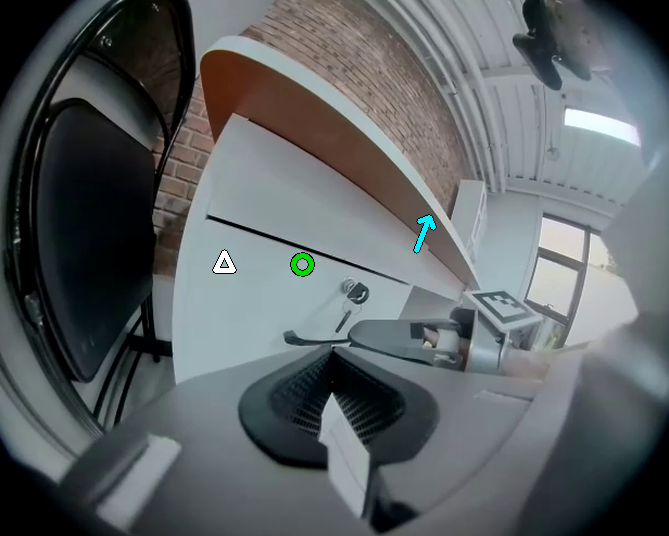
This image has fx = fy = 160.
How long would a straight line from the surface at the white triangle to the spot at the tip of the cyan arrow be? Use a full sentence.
The actual distance between the surface at the white triangle and the spot at the tip of the cyan arrow is close to 20.6 centimeters.
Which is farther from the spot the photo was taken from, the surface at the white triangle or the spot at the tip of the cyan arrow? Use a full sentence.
Given the surface at the white triangle and the spot at the tip of the cyan arrow, the farther one from the lens is the spot at the tip of the cyan arrow.
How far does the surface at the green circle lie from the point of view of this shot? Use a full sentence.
The camera is separated from the surface at the green circle by 15.5 centimeters.
